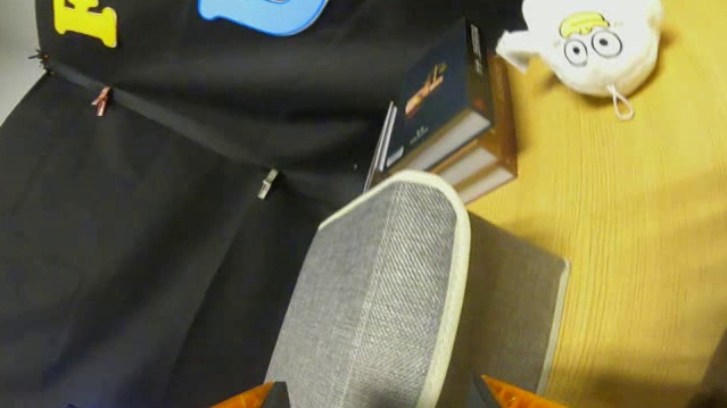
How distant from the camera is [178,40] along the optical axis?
2.787 ft

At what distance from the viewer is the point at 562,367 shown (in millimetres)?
242

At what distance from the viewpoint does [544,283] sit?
265 mm

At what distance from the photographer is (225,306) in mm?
1038

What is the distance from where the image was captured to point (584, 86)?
0.309m

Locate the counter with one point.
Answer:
[700, 185]

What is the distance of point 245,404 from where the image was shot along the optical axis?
0.112 metres

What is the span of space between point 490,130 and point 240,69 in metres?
0.767

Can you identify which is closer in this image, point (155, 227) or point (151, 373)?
point (151, 373)

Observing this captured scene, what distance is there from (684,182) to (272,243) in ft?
3.610

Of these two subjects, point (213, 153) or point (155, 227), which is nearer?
point (155, 227)

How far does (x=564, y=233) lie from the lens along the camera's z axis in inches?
12.43

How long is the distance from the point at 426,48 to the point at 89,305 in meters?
1.221

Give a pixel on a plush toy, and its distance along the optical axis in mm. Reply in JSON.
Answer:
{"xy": [592, 32], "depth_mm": 266}

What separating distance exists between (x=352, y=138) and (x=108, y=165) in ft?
2.763

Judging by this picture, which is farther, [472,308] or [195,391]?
[195,391]

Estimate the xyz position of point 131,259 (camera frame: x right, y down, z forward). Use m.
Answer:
(-0.723, 0.181, 0.989)

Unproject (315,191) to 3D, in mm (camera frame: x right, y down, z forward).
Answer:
(-158, -49, 1225)

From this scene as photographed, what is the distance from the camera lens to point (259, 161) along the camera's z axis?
4.096ft
